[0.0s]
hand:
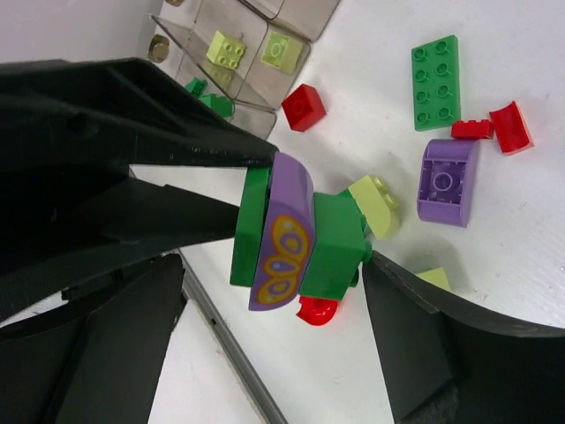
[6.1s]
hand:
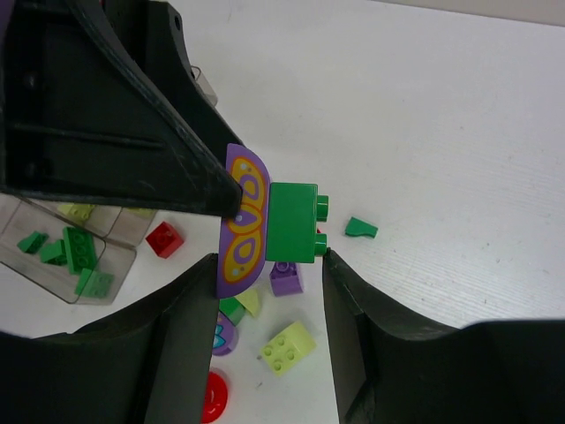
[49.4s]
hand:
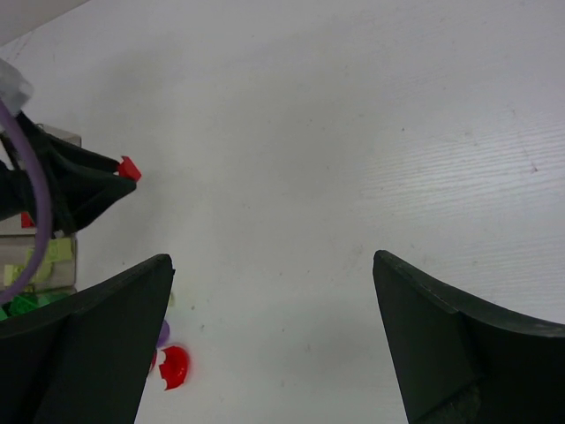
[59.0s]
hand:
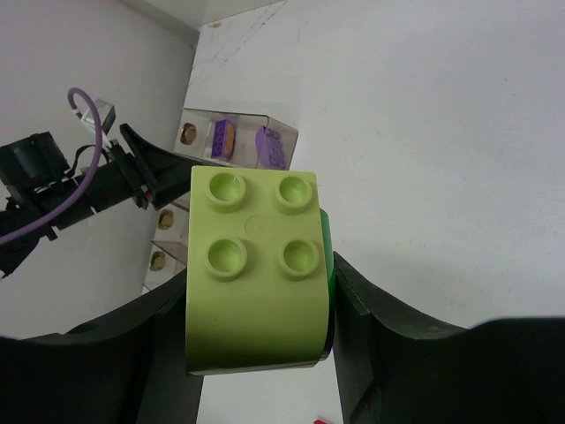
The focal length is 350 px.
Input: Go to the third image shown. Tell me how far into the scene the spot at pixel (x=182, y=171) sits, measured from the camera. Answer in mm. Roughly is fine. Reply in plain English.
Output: It's about 459 millimeters away.
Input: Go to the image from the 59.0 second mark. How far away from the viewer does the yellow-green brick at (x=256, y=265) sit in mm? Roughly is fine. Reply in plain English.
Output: 101 millimeters, roughly.
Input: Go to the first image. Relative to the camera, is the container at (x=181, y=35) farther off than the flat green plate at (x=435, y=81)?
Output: yes
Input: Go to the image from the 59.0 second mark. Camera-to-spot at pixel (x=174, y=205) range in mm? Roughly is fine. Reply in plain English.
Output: Approximately 627 millimeters.
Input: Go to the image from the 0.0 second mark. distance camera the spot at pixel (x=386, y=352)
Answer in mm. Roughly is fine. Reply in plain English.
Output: Depth: 113 millimeters.
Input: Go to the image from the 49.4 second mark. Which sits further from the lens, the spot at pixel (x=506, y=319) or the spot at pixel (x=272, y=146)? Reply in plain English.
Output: I'd go with the spot at pixel (x=272, y=146).
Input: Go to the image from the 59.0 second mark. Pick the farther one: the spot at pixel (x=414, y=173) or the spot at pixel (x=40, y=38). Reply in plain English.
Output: The spot at pixel (x=40, y=38) is further.
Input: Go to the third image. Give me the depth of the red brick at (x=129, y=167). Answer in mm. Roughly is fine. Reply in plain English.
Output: 375 millimeters, roughly.
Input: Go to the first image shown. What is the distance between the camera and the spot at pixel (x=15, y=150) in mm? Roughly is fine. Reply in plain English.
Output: Approximately 101 millimeters.
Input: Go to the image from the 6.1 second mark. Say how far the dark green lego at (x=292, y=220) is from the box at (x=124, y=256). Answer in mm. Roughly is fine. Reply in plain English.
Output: Approximately 351 millimeters.
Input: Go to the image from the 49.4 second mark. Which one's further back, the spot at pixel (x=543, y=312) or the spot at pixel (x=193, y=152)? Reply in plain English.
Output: The spot at pixel (x=193, y=152), it's more distant.
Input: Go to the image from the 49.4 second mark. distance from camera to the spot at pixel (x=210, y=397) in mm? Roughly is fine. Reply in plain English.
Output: Its depth is about 422 millimeters.
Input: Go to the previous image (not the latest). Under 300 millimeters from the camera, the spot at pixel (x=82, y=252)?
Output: no
